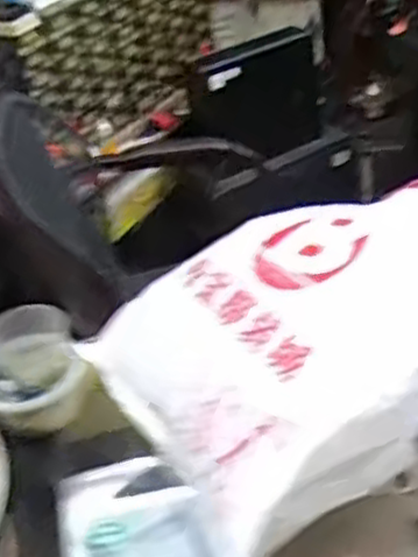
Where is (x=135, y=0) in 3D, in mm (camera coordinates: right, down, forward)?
(-158, -603, 1773)

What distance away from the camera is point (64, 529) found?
586mm

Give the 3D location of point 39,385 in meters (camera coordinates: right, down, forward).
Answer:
(-0.129, 0.081, 0.637)

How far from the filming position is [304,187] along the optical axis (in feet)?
6.627

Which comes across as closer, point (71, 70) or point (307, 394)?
point (307, 394)

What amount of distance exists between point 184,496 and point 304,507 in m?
0.098

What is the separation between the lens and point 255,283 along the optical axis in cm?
61.7

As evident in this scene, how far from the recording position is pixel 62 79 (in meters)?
1.690

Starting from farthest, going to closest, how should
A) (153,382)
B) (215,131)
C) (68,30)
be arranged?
(215,131)
(68,30)
(153,382)

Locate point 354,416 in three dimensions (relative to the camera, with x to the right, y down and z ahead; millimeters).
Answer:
(93, 88, 515)

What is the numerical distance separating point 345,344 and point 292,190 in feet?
4.936

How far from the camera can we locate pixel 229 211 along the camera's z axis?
1.953 m

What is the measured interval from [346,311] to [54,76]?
127.8cm

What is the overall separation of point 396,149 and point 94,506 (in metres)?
1.557

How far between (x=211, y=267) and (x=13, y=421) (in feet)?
0.625

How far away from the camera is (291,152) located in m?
1.953

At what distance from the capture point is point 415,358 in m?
0.531

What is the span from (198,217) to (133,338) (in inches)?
51.10

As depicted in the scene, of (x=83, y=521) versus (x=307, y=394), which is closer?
(x=307, y=394)

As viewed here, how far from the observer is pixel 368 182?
2.072 m

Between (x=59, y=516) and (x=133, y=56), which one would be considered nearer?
(x=59, y=516)

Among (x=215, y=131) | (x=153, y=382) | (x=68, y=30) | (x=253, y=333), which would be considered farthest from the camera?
(x=215, y=131)

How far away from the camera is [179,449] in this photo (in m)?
0.598
